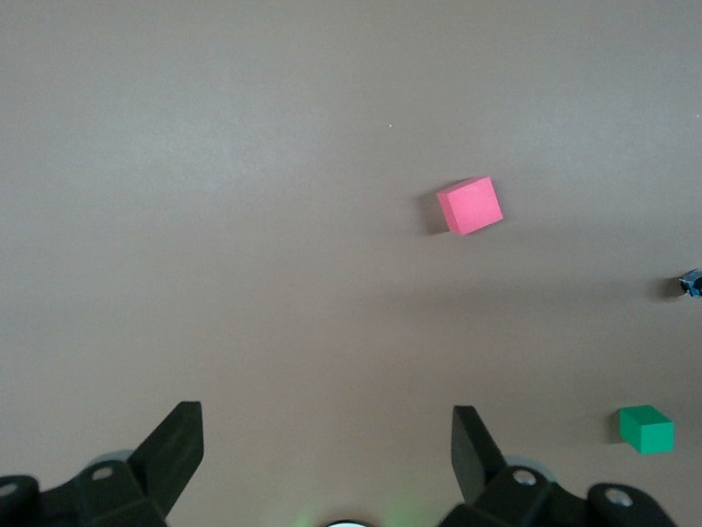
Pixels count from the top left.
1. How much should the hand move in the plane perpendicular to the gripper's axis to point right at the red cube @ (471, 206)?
The in-plane displacement between the gripper axis and the red cube @ (471, 206) amounts to 16cm right and 11cm up.
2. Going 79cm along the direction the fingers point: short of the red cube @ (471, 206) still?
nope
